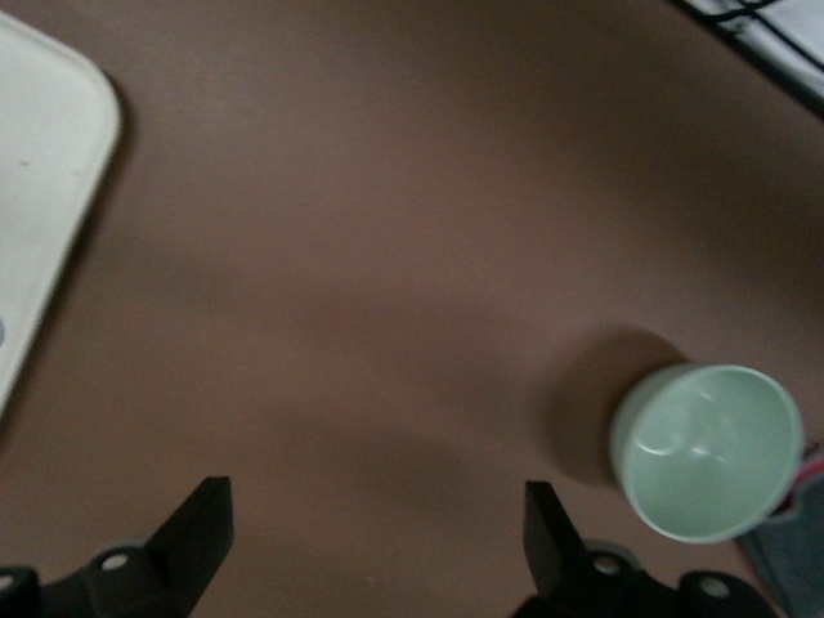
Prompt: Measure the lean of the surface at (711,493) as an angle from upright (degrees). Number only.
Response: 43

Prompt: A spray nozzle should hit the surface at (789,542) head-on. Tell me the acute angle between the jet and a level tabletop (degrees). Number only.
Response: 84

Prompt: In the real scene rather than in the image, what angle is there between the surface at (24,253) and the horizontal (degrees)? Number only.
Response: 1

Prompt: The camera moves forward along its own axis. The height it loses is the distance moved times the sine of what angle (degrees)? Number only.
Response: 79

